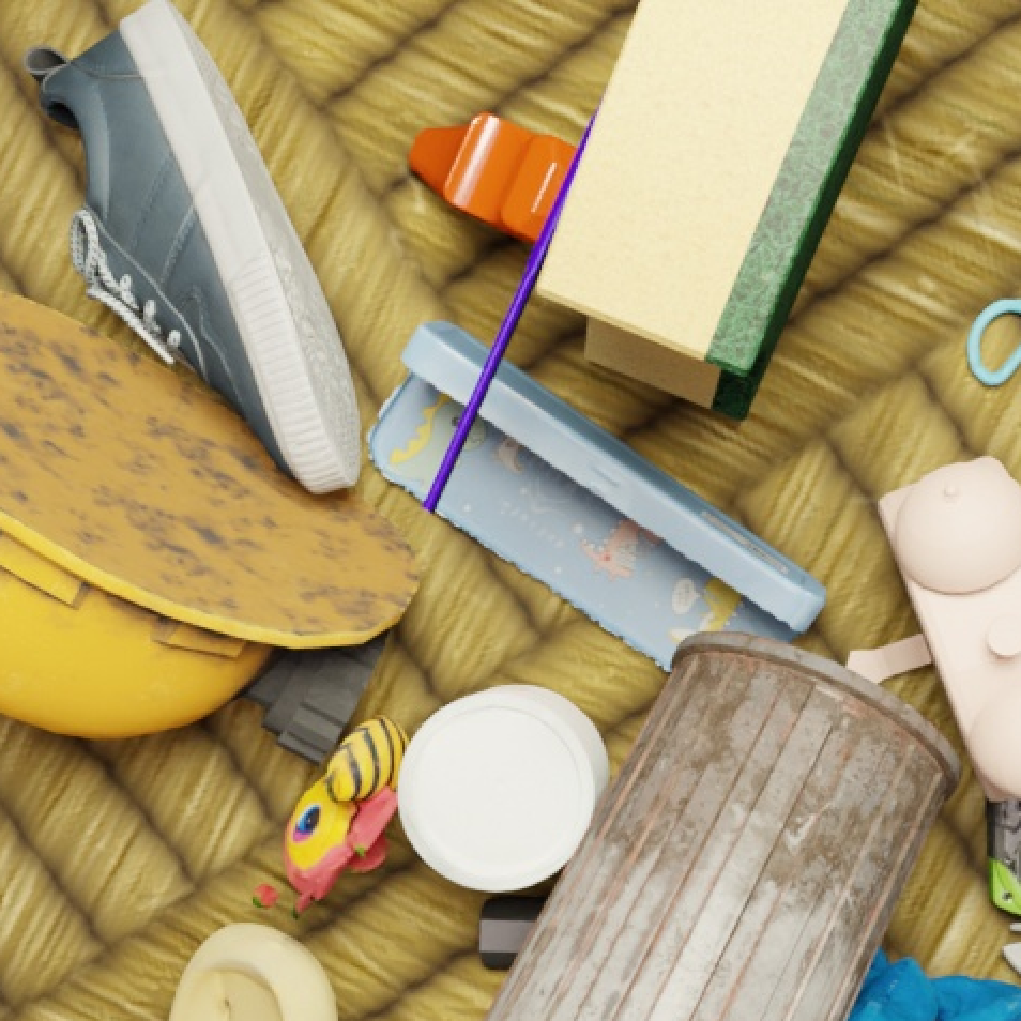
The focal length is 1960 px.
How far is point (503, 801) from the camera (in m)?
0.790
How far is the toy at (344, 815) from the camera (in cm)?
84.7
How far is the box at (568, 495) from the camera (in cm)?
84.5
